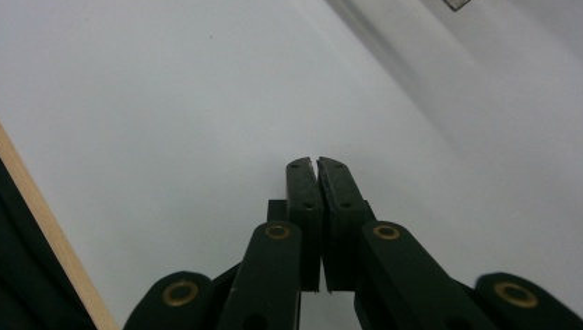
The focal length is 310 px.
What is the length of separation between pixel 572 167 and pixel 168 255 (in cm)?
16.8

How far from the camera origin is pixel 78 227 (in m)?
0.12

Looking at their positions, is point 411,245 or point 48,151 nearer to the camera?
point 411,245

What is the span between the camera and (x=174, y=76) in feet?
0.44

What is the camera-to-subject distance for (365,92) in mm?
131

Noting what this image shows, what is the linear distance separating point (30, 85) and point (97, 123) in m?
0.04

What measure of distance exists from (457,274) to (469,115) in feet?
0.22

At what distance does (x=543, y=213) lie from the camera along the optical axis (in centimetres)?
12.2

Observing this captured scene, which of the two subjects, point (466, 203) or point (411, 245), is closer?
point (411, 245)

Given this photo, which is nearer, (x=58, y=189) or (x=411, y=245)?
(x=411, y=245)

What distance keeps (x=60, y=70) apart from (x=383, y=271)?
0.15 meters

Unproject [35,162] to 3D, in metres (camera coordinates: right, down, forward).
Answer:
(-0.108, -0.001, 0.126)

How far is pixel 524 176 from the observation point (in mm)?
125

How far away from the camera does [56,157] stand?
12.6 centimetres

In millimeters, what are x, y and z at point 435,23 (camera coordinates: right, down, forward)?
(65, -65, 137)

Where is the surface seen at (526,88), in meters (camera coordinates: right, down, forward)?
(0.102, -0.033, 0.132)

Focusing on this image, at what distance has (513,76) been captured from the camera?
0.13 m

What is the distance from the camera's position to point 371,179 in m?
0.12

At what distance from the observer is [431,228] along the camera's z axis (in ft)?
0.40

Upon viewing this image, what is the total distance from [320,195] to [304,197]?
0.01 m

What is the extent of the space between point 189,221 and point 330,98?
0.08 metres
